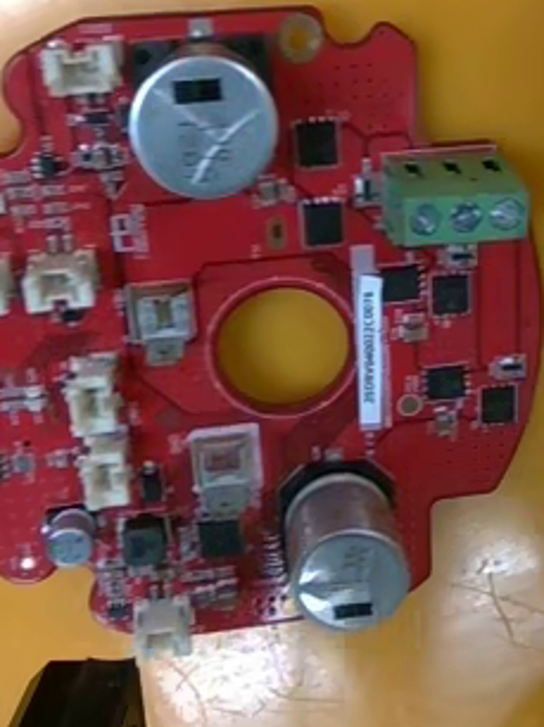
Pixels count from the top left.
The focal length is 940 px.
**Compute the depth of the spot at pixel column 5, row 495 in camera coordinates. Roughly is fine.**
Approximately 14 cm

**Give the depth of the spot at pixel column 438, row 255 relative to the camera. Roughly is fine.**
Approximately 13 cm

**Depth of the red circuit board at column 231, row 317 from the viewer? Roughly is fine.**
Approximately 13 cm

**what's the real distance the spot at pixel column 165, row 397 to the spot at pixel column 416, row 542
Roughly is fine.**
Approximately 5 cm

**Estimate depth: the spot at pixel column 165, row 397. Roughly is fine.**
Approximately 13 cm

